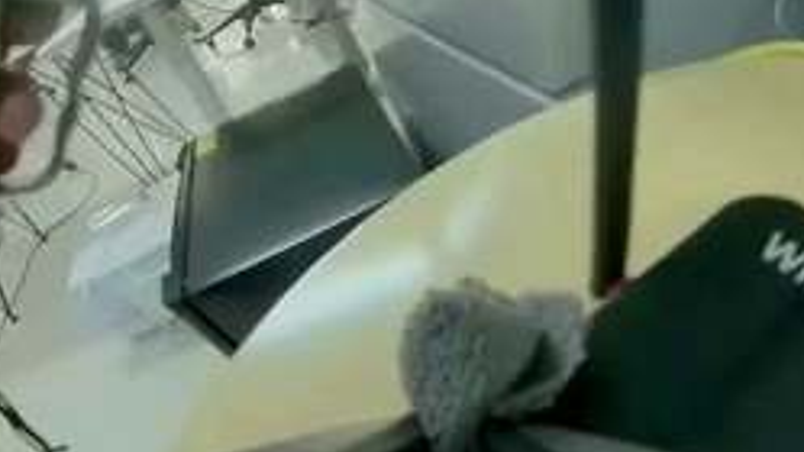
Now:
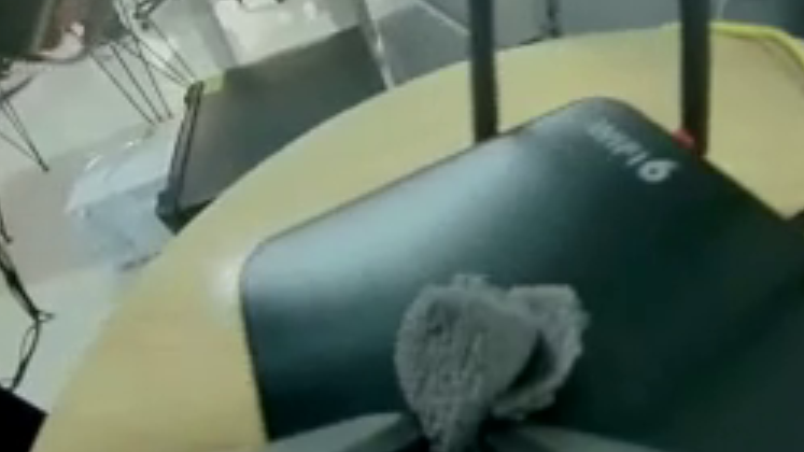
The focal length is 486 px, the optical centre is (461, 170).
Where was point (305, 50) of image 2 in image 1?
[299, 94]
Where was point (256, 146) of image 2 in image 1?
[265, 208]
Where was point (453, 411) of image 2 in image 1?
on the gripper
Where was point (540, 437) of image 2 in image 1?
on the gripper
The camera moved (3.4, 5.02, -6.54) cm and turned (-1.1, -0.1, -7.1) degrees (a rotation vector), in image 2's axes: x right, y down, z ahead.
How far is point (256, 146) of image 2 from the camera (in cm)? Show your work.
In image 1: (265, 208)
Lens distortion: too large to triangulate
Depth ≈ 73.4 cm
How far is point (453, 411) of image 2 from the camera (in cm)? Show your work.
In image 1: it moves with the camera, so can't triangulate
Depth ≈ 9.7 cm
